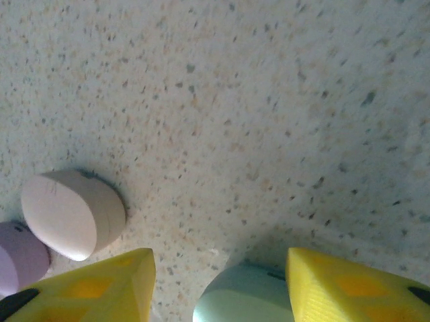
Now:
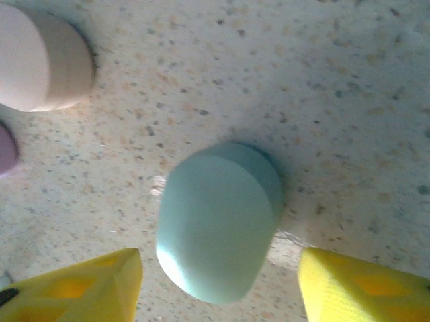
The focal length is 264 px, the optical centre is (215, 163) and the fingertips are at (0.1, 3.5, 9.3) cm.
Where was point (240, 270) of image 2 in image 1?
out of view
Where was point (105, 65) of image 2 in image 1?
[136, 217]
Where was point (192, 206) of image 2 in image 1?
out of view
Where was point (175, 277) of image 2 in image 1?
out of view
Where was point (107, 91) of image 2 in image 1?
[136, 235]
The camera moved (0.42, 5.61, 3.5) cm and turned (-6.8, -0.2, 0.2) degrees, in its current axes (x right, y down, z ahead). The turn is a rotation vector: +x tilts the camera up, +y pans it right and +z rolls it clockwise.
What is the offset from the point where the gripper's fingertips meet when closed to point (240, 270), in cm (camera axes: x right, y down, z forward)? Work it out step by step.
Match in image 1: out of view, so can't triangulate
Depth ≈ 8.2 cm
Right of the camera = (x - centre x) · depth / focal length = (240 - 215) · 8.2 / 264 = 0.8 cm
Down from the camera = (y - centre y) · depth / focal length = (270 - 163) · 8.2 / 264 = 3.3 cm
From the fingertips = (right, down, depth) - fingertips = (0.8, 3.3, 8.2) - (0.1, 3.5, 9.3) = (0.7, -0.2, -1.1) cm
Between the fingers? yes
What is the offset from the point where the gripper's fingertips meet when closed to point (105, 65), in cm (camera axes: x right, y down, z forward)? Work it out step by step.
Match in image 1: (136, 217)
Lens distortion: small
Corrected for the turn = (136, 217) rotated by (6.8, 0.2, -0.2) degrees = (138, 185)
Disparity in y = 185 - 65 = 120 px
Pixels from centre = 185 - 163 = 22 px
Depth = (focal length · move down - pixels from centre · move ahead) / disparity = (264 · 5.61 - 22 · 3.5) / 120 = (1481.04 - 77) / 120 = 1404.04 / 120 = 11.7 cm
Right of the camera = (x - centre x) · depth / focal length = (105 - 215) · 11.7 / 264 = -4.9 cm
Down from the camera = (y - centre y) · depth / focal length = (65 - 163) · 11.7 / 264 = -4.3 cm
From the fingertips = (right, down, depth) - fingertips = (-4.9, -4.3, 11.7) - (0.1, 3.5, 9.3) = (-5.0, -7.8, 2.4) cm
Between the fingers? no
